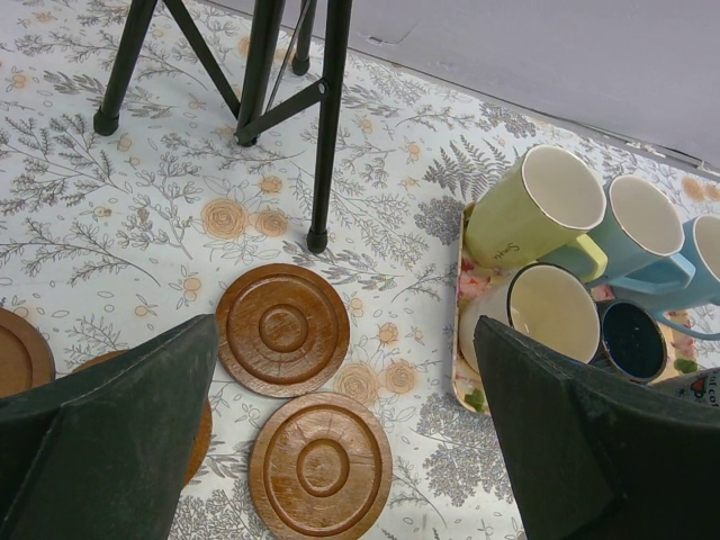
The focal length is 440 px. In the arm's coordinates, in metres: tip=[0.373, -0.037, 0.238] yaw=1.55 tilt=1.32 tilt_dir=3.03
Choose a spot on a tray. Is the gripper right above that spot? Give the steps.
Tray: pixel (464, 371)
Going straight down, the gripper lands at: (256, 408)
Gap right in the image ≈ 0.182 m
Gap up in the image ≈ 0.039 m
Image right, in the arm's axes = (cos(yaw), sin(yaw)) = (cos(1.55), sin(1.55)) = (0.021, 1.000)
Image up, in the arm's axes = (-sin(yaw), cos(yaw)) = (-1.000, 0.021)
Move = gap right × image right + gap up × image up = 0.182 × (0.021, 1.000) + 0.039 × (-1.000, 0.021) = (-0.035, 0.183) m
Target = tip + move = (0.373, -0.037) + (-0.035, 0.183) = (0.338, 0.146) m
Length of the move = √((-0.035)² + 0.183²) = 0.186 m
Lined up (within 0.02 m)? 0.186 ≥ 0.02, so no
